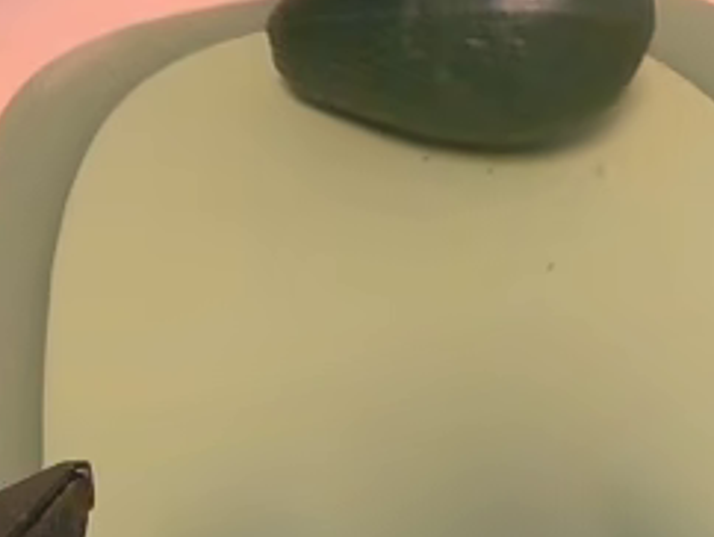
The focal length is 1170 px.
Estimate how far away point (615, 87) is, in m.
0.293
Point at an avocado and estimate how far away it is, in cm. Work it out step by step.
Pixel: (491, 22)
Opposite edges: (269, 22), (653, 22)
Apparent span = 653 - 269 = 384 px
Actual span ≈ 9.9 cm
Depth = focal length × actual span / apparent span = 1170 × 9.9 / 384 = 30.2 cm
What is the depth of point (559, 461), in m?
0.237
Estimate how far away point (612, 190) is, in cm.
29.4
